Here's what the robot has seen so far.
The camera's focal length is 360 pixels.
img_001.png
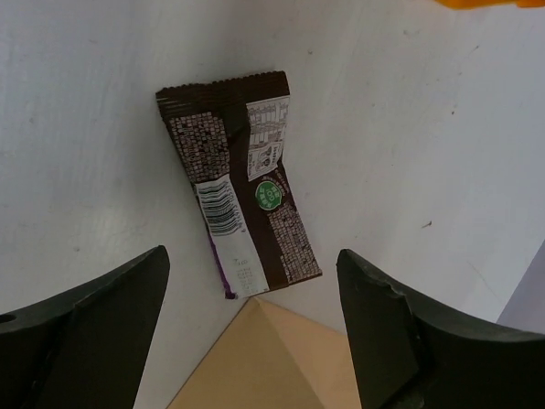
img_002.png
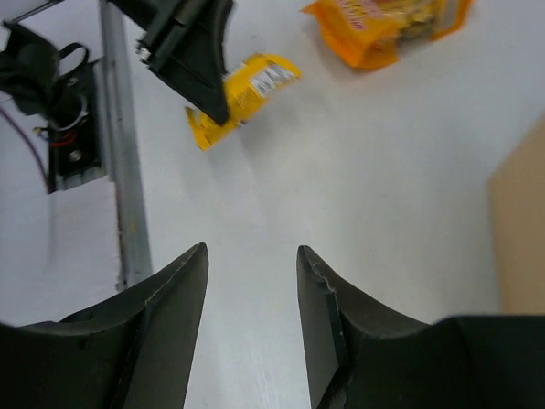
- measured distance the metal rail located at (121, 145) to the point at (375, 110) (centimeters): 36.7
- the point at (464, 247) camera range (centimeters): 36.8
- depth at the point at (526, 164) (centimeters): 29.6
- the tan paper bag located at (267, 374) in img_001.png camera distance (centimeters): 19.3
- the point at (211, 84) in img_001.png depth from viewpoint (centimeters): 17.3
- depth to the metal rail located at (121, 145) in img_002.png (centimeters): 53.6
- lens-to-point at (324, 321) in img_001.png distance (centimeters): 27.1
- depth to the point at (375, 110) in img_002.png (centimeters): 45.2
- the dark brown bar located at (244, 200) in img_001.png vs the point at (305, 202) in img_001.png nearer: dark brown bar located at (244, 200) in img_001.png
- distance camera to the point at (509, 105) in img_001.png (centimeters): 26.4
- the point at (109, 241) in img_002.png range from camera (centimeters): 47.0
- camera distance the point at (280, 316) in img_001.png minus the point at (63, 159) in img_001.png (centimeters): 6.9
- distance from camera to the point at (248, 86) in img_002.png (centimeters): 35.5
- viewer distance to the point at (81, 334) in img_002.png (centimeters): 5.4
